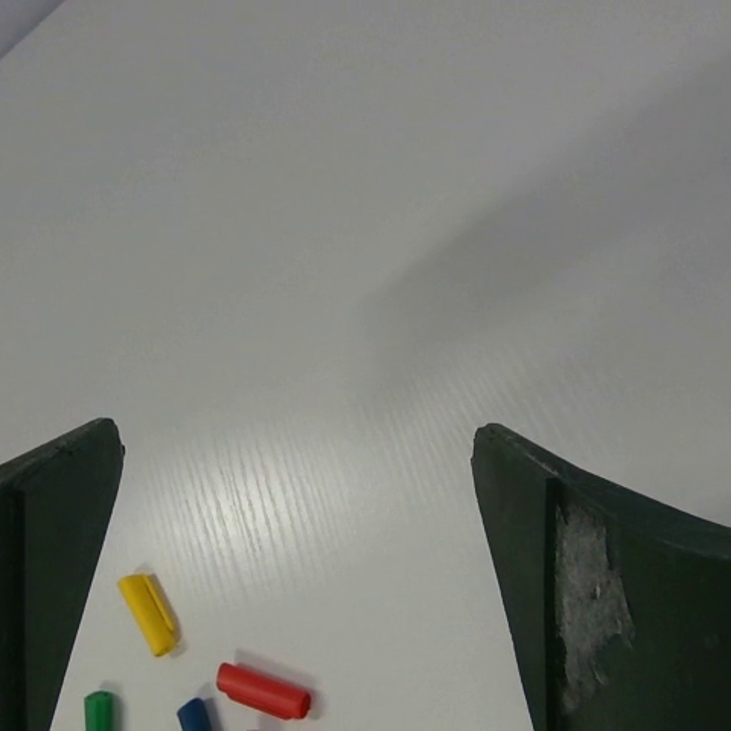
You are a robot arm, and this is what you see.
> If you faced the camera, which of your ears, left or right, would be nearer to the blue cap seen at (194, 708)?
right
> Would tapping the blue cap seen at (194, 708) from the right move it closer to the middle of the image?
no
